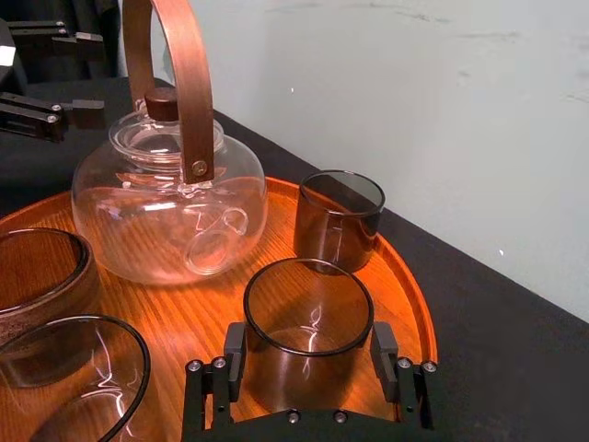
From the lens, the spot at (211, 66) is about fifty-six centimetres away.
The spot at (279, 401) sits eighteen centimetres from the camera.
The spot at (154, 408) lies at roughly fifteen centimetres from the camera.
The spot at (194, 331) sits twenty-three centimetres from the camera.
Depth-wise, of the spot at (270, 308) and the spot at (515, 50), the nearer is the spot at (270, 308).
